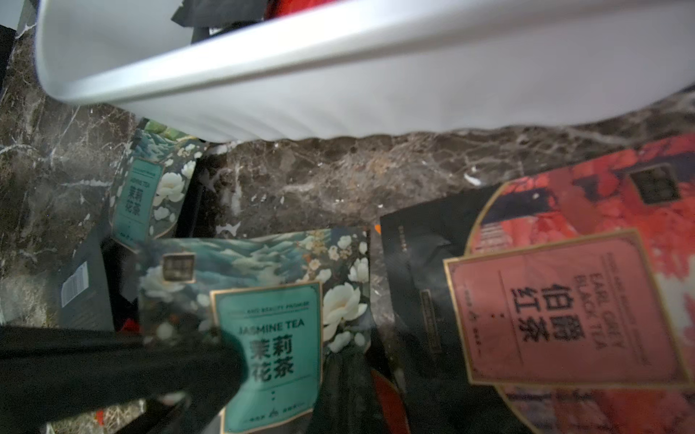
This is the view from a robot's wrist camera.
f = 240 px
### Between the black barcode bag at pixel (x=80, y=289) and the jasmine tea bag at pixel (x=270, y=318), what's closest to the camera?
The jasmine tea bag

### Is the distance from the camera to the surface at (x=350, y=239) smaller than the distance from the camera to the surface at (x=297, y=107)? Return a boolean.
False

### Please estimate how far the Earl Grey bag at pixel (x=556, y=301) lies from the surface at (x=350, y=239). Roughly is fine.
7 cm

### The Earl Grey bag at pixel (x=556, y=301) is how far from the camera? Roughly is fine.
7 cm

